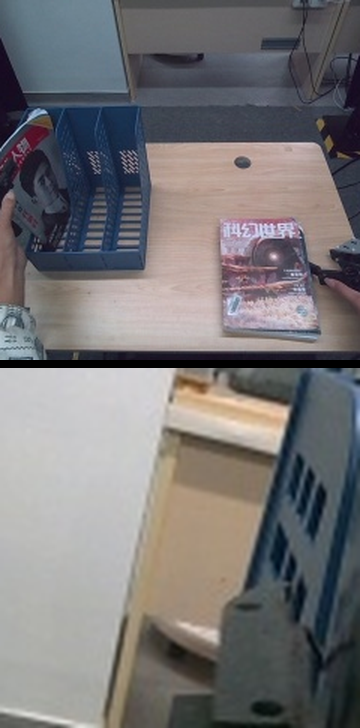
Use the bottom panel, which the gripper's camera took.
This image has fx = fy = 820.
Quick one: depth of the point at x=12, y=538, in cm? 146 centimetres
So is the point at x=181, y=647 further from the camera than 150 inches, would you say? no
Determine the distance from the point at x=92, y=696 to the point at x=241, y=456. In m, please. 0.53 metres
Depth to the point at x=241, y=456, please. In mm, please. 1431 millimetres
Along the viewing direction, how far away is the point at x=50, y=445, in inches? 56 inches
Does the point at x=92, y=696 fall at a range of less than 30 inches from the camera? no
